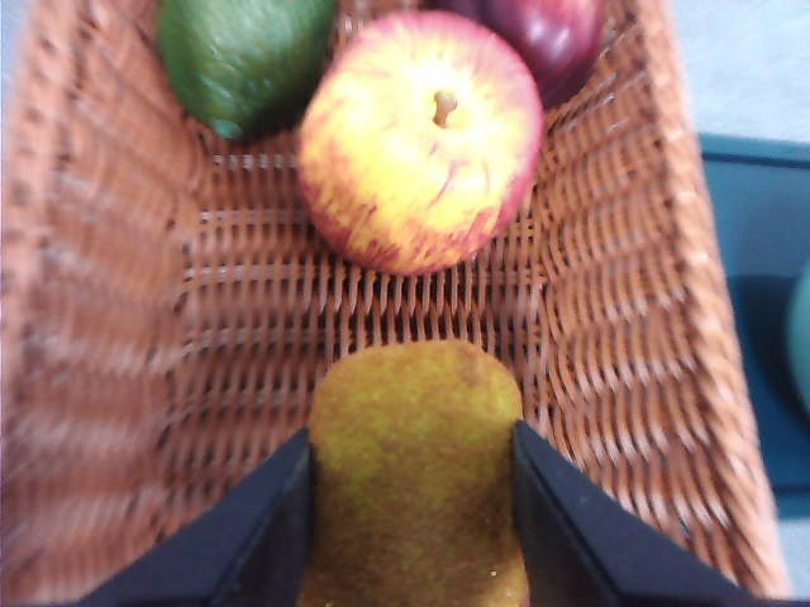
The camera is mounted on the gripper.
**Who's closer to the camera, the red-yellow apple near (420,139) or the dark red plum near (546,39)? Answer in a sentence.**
The nearer to the camera, of the red-yellow apple near (420,139) and the dark red plum near (546,39), is the red-yellow apple.

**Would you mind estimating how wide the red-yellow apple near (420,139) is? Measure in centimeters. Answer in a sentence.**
The span of the red-yellow apple near (420,139) from edge to edge is 6.4 cm.

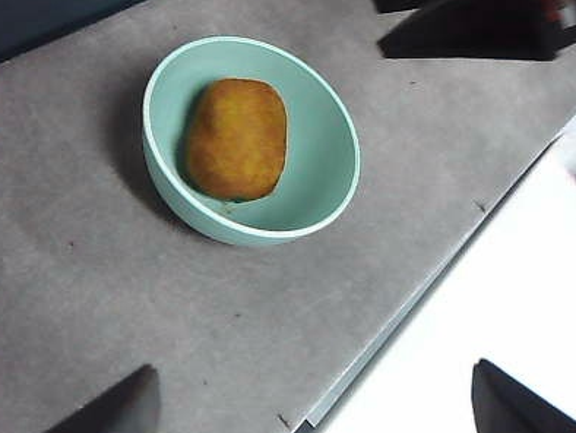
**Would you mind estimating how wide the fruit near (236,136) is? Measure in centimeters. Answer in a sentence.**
The span of the fruit near (236,136) from edge to edge is 5.5 cm.

